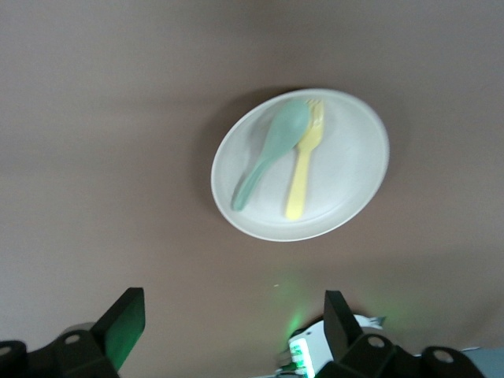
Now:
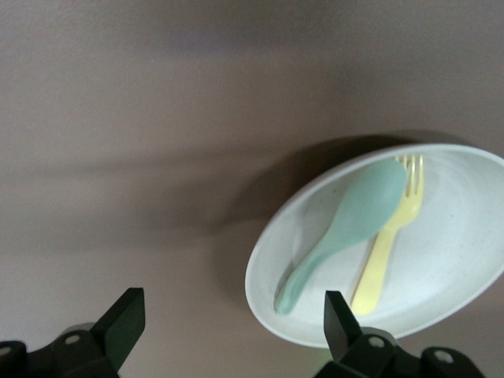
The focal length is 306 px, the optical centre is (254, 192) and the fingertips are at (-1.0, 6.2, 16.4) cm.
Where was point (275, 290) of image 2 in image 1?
[232, 193]
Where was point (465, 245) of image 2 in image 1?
[358, 170]
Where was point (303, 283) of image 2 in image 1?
[251, 188]
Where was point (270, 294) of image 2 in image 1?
[229, 195]
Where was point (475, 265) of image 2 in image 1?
[364, 184]
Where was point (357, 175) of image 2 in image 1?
[281, 107]
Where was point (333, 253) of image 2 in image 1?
[270, 162]
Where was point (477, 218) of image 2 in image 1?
[362, 150]
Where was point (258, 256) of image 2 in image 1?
[220, 160]
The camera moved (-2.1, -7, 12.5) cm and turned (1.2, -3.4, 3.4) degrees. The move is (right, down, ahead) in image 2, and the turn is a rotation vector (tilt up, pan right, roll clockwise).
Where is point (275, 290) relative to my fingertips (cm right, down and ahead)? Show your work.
In image 1: (232, 193)
Lens distortion: small
Corrected for the turn = (232, 193) rotated by (-1.2, 3.4, -3.4) degrees = (250, 200)
Disparity in y = 200 - 290 = -90 px
Pixels from centre = 200 - 192 = 8 px
Depth = (focal length × move down - pixels from centre × move ahead) / disparity = (306 × (-7) - 8 × 12.5) / (-90) = (-2142 - 100) / (-90) = -2242 / (-90) = 24.9 cm
Right of the camera = (x - centre x) × depth / focal length = (275 - 254) × 24.9 / 306 = 1.7 cm
Down from the camera = (y - centre y) × depth / focal length = (290 - 192) × 24.9 / 306 = 8.0 cm
From the fingertips = (right, down, depth) - fingertips = (1.7, 8.0, 24.9) - (-1.0, 6.2, 16.4) = (2.7, 1.8, 8.5) cm
Between the fingers? no
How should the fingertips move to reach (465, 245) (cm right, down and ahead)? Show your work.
In image 1: (358, 170)
Lens distortion: small
Corrected for the turn = (358, 170) rotated by (-1.2, 3.4, -3.4) degrees = (377, 169)
Disparity in x = 377 - 465 = -88 px
Pixels from centre = 377 - 254 = 123 px
Depth = (focal length × move right - pixels from centre × move ahead) / disparity = (306 × (-2.1) - 123 × 12.5) / (-88) = (-642.6 - 1537.5) / (-88) = -2180.1 / (-88) = 24.8 cm
Right of the camera ≈ 17.3 cm
Down from the camera ≈ 4.3 cm
From the fingertips = (right, down, depth) - fingertips = (17.3, 4.3, 24.8) - (-1.0, 6.2, 16.4) = (18.3, -1.9, 8.4) cm
Between the fingers? no
